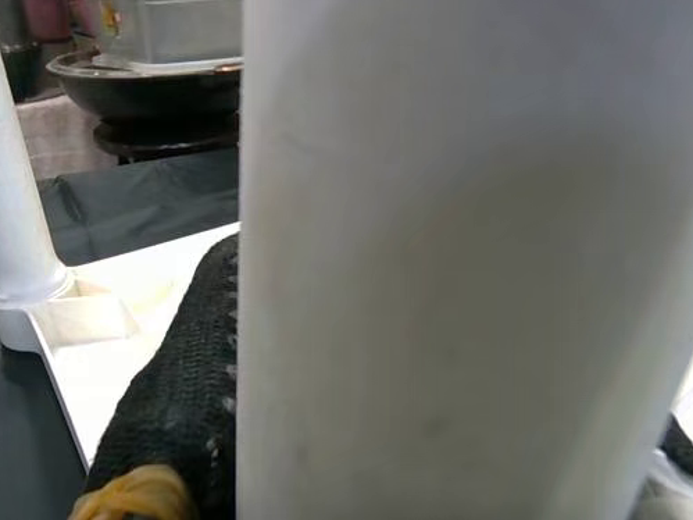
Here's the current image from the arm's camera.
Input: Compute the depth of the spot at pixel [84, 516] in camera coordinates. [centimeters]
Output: roughly 6.1 cm
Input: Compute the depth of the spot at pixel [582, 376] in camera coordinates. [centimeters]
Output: roughly 5.7 cm
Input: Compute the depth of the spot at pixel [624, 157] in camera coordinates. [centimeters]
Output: roughly 4.7 cm
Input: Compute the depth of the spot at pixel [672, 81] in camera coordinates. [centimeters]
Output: roughly 4.5 cm
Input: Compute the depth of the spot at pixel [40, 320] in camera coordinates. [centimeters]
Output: roughly 30.6 cm
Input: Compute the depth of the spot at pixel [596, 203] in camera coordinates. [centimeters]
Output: roughly 4.9 cm
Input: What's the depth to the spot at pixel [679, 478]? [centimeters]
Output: roughly 7.1 cm
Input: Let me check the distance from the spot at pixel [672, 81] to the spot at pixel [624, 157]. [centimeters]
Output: roughly 0.7 cm
